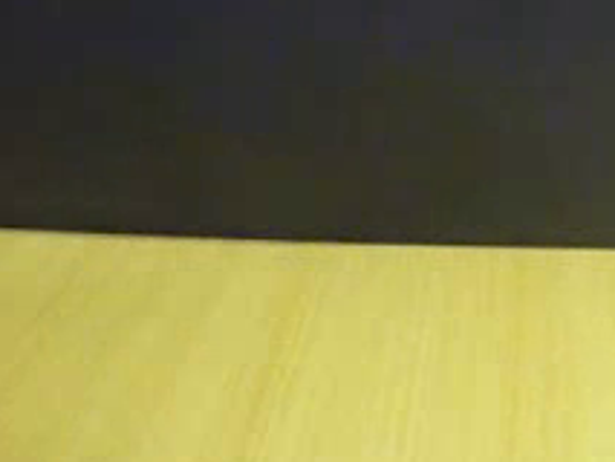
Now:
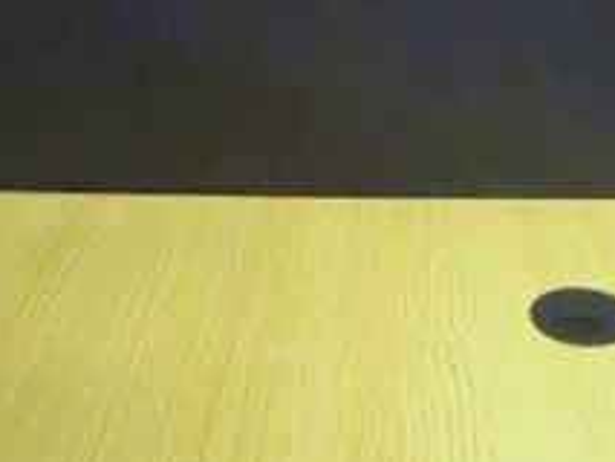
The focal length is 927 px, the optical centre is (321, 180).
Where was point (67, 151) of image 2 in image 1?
[307, 198]
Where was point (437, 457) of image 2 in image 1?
out of view
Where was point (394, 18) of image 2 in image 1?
out of view
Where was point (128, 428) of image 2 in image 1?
out of view
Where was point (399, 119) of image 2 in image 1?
out of view
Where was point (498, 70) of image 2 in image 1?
out of view
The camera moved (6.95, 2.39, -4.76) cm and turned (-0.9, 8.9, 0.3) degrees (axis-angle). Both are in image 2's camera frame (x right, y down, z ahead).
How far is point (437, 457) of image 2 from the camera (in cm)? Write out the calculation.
In image 1: out of view, so can't triangulate
Depth by eye ~ 35.5 cm
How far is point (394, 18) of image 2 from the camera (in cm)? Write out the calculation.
In image 1: out of view, so can't triangulate
Depth by eye ~ 49.5 cm
